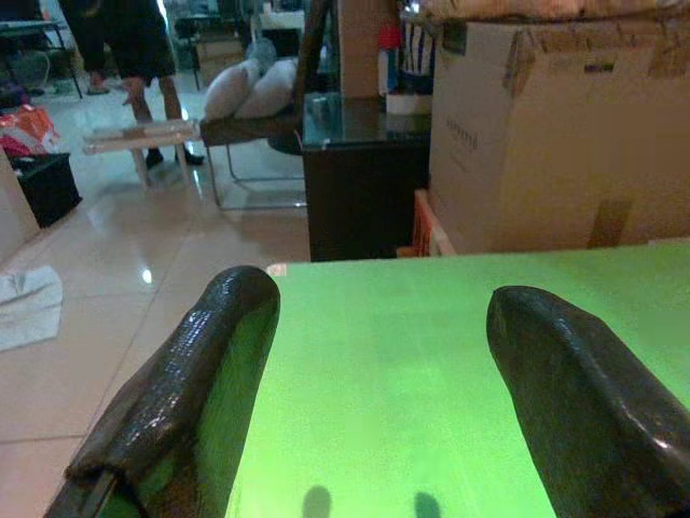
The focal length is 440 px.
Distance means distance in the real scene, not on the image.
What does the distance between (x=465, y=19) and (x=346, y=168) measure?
1.176 feet

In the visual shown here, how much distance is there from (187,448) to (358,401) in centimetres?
30.0

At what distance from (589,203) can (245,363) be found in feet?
1.92

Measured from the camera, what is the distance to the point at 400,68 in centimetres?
108.4

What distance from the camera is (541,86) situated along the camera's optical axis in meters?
0.48

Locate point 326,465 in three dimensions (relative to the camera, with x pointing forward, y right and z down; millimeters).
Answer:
(297, -15, 140)

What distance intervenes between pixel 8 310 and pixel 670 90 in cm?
158.2

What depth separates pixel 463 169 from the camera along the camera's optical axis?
670 mm

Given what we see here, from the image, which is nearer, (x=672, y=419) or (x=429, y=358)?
(x=672, y=419)

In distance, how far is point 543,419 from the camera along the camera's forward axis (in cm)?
7.9

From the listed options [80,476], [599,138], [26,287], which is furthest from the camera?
[26,287]

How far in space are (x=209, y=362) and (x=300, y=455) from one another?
266mm

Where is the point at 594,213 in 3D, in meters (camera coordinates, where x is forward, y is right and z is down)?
(0.566, 0.319, -0.060)

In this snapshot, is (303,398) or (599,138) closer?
(303,398)

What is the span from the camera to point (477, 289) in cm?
48.0

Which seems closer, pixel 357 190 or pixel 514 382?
pixel 514 382

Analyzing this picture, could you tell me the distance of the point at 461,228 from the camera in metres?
0.69

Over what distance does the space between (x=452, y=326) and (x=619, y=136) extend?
0.32 m

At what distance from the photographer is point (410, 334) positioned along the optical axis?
1.367ft

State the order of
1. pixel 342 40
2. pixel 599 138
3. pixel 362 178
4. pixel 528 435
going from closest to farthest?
pixel 528 435 → pixel 599 138 → pixel 362 178 → pixel 342 40

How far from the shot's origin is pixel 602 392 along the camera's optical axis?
6.4cm

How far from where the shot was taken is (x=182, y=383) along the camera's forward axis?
6.3cm

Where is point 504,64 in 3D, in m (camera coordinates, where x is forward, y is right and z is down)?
(0.502, 0.179, -0.225)
